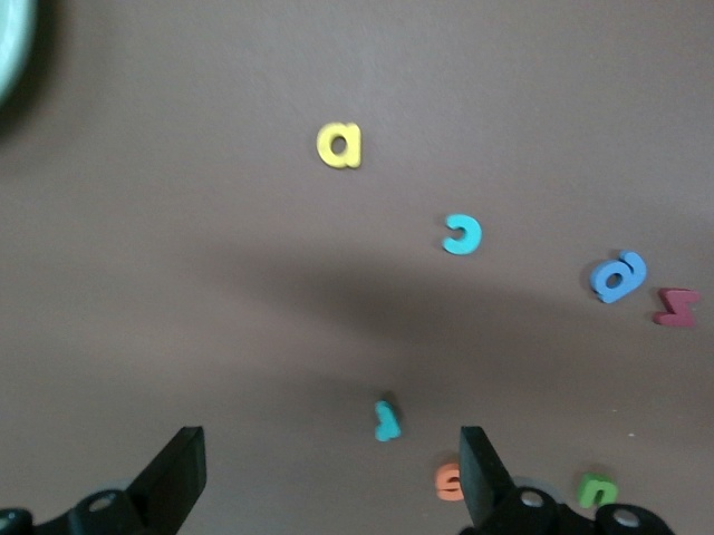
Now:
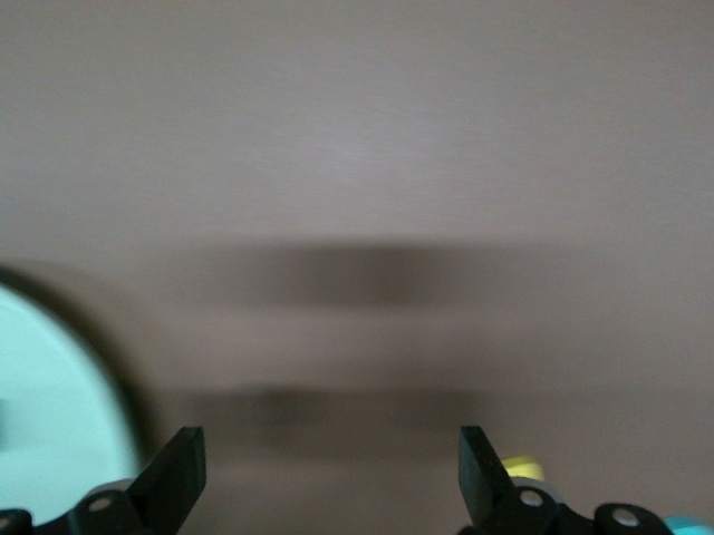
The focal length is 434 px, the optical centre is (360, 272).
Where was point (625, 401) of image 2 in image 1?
[450, 102]
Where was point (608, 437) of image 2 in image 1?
[430, 130]
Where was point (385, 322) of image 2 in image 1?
out of view
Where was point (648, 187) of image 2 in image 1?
out of view
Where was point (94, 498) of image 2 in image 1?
on the gripper
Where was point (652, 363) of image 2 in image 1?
[478, 76]
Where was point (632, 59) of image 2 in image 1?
out of view
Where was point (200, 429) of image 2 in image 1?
on the gripper
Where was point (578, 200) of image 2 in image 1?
out of view
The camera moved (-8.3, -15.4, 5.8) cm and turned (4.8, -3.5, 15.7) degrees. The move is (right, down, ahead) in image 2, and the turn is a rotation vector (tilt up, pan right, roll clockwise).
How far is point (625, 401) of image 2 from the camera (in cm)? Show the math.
Match in image 1: (450, 102)
Lens distortion: small
Without the rotation = (450, 102) rotated by (-4.8, 3.5, -15.7) degrees = (431, 120)
Parallax in y = 120 - 401 = -281 px
Pixels from centre = 120 - 272 = -152 px
Depth = (focal length × move down - pixels from centre × move ahead) / parallax = (434 × (-15.4) - (-152) × 5.8) / (-281) = (-6683.6 - (-881.6)) / (-281) = -5802 / (-281) = 20.6 cm
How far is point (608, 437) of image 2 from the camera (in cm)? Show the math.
Match in image 1: (430, 130)
Lens distortion: small
Without the rotation = (430, 130) rotated by (-4.8, 3.5, -15.7) degrees = (419, 151)
Parallax in y = 151 - 437 = -286 px
Pixels from centre = 151 - 272 = -121 px
Depth = (focal length × move down - pixels from centre × move ahead) / parallax = (434 × (-15.4) - (-121) × 5.8) / (-286) = (-6683.6 - (-701.8)) / (-286) = -5981.8 / (-286) = 20.9 cm
